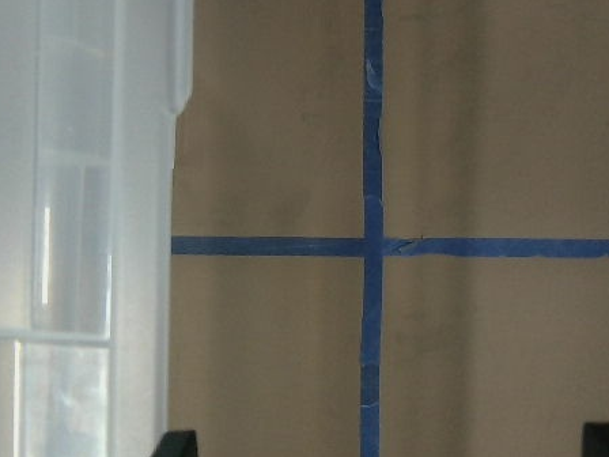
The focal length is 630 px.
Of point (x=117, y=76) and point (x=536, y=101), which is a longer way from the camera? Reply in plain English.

Out of point (x=117, y=76) and point (x=536, y=101), the one further from the camera is point (x=536, y=101).

